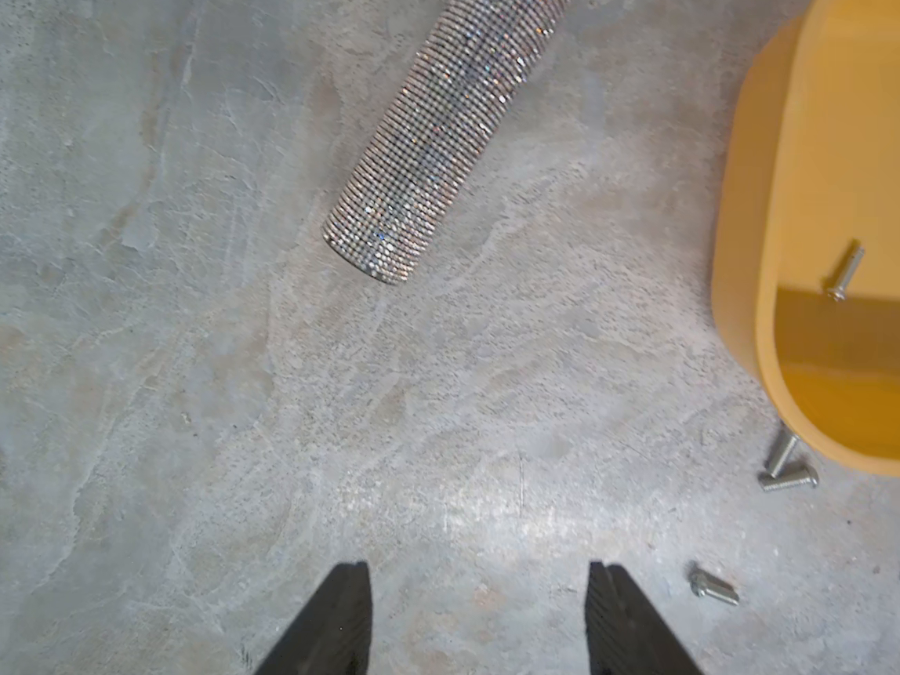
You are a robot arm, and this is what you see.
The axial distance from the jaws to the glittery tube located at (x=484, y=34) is 5.3 inches.
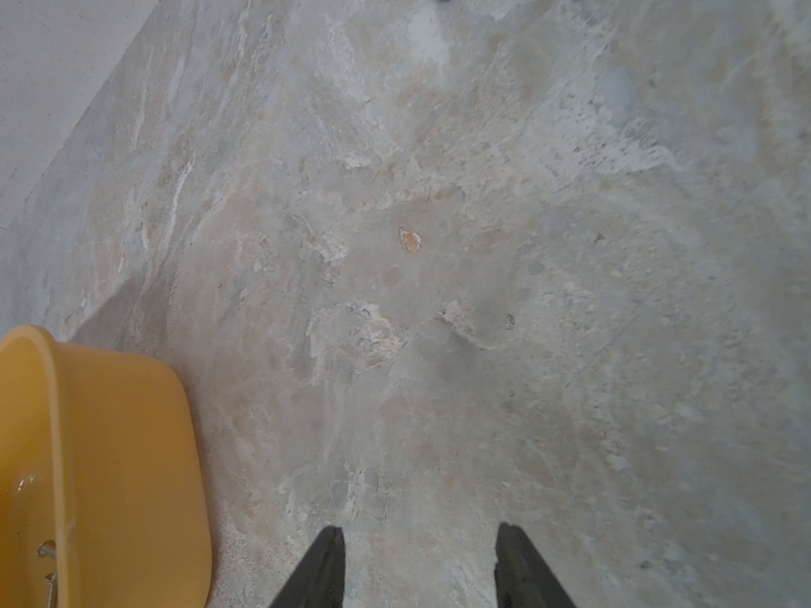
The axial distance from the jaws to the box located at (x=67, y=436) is 2.1 inches.
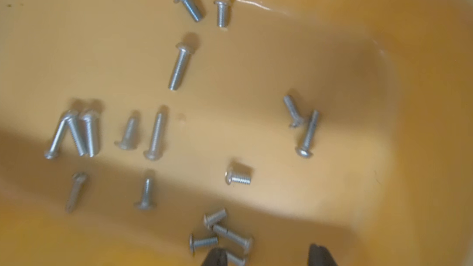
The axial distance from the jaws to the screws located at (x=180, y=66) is 3.3 inches.
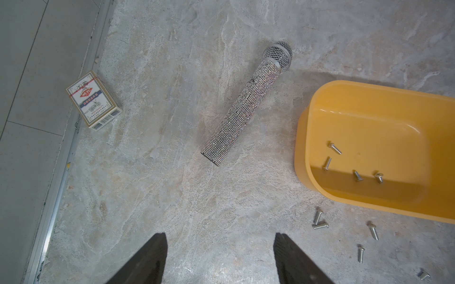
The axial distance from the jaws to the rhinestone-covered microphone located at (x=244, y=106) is 7.5 inches.
